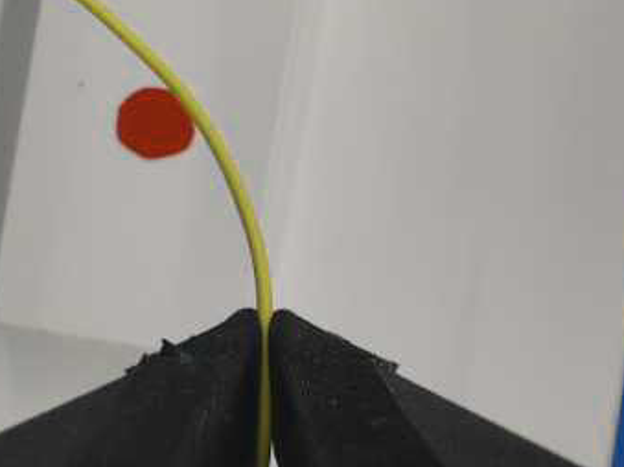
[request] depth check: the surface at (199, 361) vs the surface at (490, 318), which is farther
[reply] Farther: the surface at (490, 318)
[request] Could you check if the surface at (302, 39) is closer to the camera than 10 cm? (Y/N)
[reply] N
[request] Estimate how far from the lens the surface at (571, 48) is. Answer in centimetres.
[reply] Looks like 28.1 cm.
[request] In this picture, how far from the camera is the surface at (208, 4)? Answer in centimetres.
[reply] Somewhere near 25.4 cm.
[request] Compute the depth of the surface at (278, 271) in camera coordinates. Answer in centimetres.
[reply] 27.3 cm, roughly.
